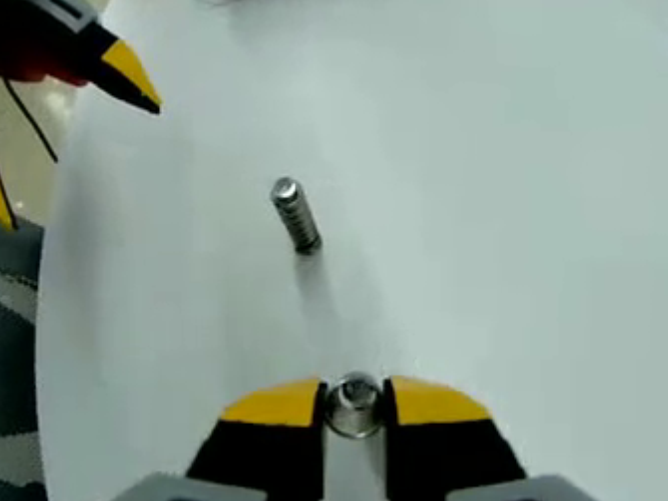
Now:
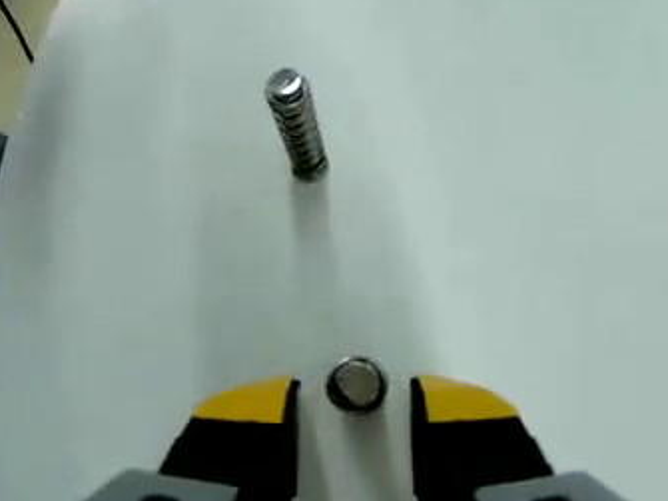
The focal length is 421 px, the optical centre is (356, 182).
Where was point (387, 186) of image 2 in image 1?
[371, 254]
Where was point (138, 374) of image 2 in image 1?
[186, 416]
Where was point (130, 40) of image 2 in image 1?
[146, 144]
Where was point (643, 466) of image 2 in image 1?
[609, 453]
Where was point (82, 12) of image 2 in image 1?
[97, 117]
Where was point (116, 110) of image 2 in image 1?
[143, 207]
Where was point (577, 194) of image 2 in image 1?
[525, 242]
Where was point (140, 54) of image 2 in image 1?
[157, 157]
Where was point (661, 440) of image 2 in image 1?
[623, 430]
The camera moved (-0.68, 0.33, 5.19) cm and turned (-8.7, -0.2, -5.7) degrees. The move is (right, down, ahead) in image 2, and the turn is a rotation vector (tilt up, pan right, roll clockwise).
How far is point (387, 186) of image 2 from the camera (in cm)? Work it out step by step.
In image 1: (371, 254)
Lens distortion: small
Corrected for the turn = (371, 254) rotated by (8.7, 0.2, 5.7) degrees = (368, 191)
Parallax in x = 368 - 387 = -19 px
Pixels from centre = 368 - 356 = 12 px
Depth = (focal length · move right - pixels from centre · move ahead) / parallax = (421 · (-0.68) - 12 · 5.19) / (-19) = (-286.28 - 62.28) / (-19) = -348.56 / (-19) = 18.3 cm
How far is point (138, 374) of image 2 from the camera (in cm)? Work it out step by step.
In image 1: (186, 416)
Lens distortion: too large to triangulate
Depth ≈ 14.7 cm
